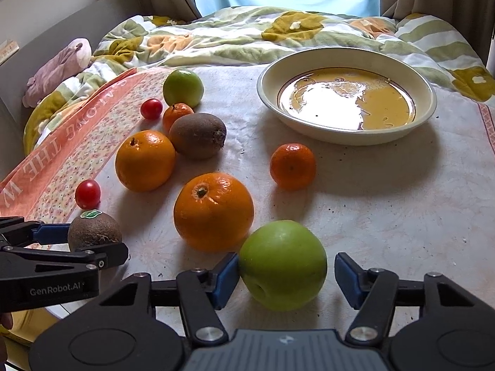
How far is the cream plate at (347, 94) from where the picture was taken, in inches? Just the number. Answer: 11.4
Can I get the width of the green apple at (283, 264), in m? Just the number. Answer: 0.043
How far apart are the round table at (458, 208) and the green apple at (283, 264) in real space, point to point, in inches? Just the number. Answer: 6.7
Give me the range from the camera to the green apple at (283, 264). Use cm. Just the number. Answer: 11.7
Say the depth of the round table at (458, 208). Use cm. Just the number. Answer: 19.1
